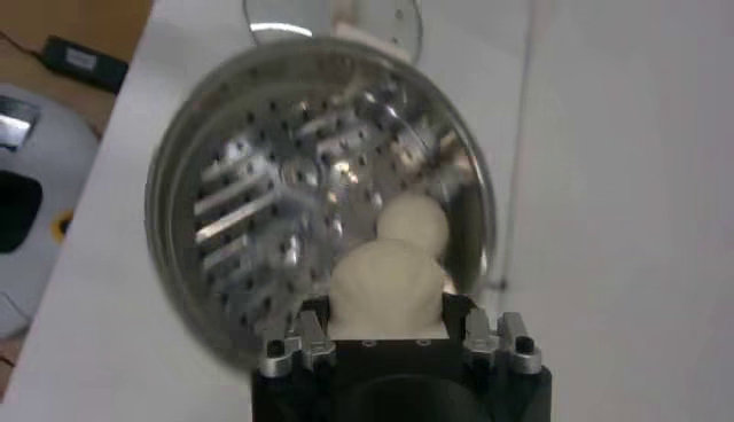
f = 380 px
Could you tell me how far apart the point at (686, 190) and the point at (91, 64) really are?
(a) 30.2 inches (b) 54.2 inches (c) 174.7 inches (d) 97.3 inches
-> b
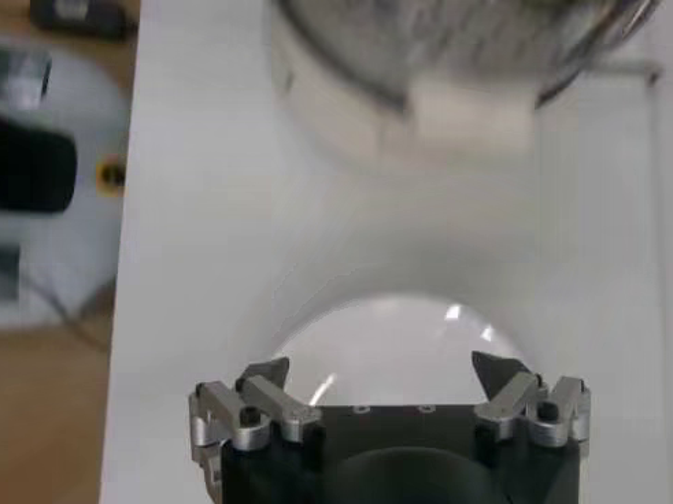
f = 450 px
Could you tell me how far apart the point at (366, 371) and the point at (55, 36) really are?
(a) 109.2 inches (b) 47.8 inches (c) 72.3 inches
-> b
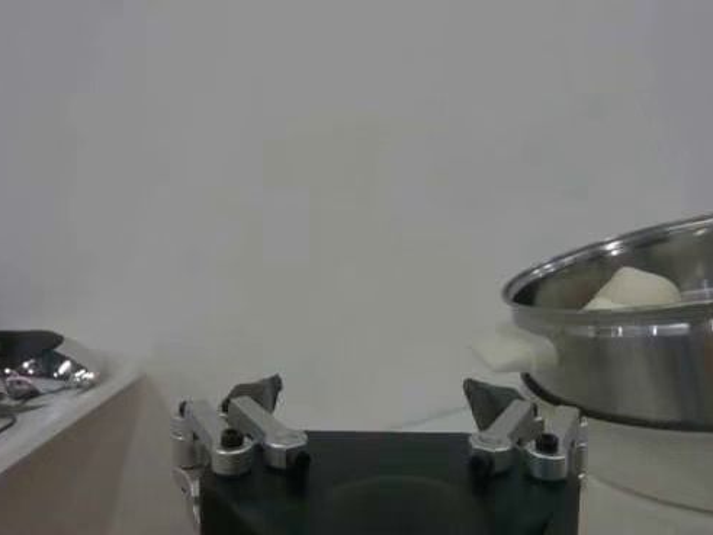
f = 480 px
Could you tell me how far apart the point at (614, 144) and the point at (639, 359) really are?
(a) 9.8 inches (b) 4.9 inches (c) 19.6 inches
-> c
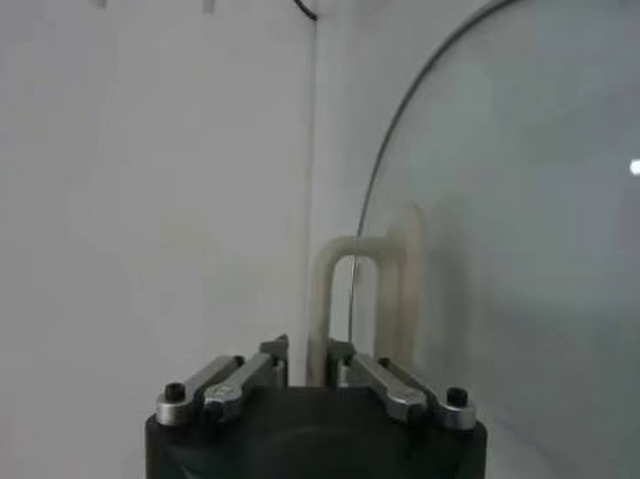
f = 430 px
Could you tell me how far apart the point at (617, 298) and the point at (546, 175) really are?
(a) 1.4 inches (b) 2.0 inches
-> b
